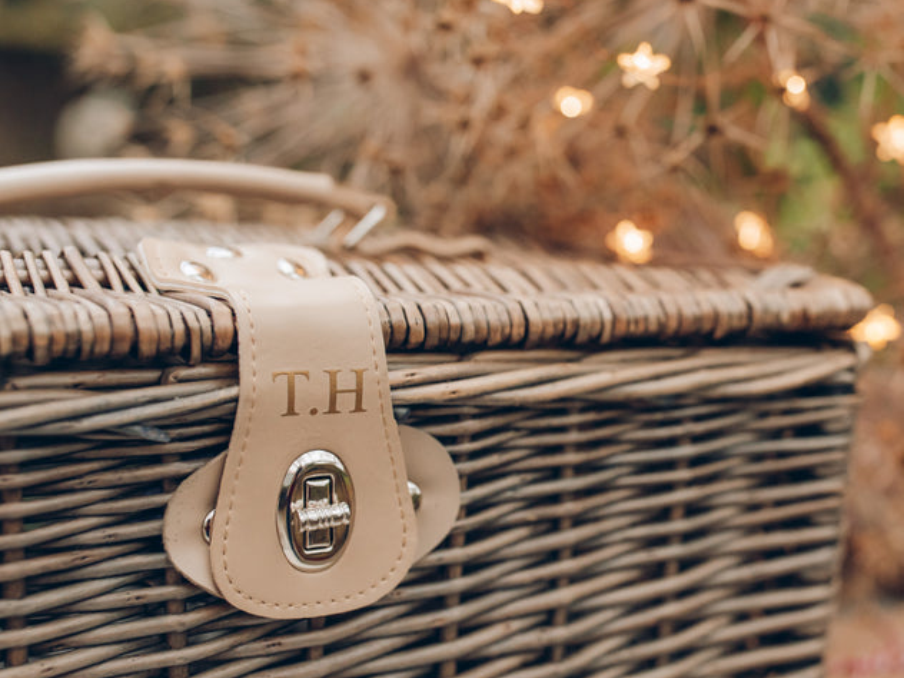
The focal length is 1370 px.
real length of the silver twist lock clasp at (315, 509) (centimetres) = 3.2
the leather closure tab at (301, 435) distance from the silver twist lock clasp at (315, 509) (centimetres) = 2.2
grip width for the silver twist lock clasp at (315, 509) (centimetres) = 2.0
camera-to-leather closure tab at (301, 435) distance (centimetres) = 36.0
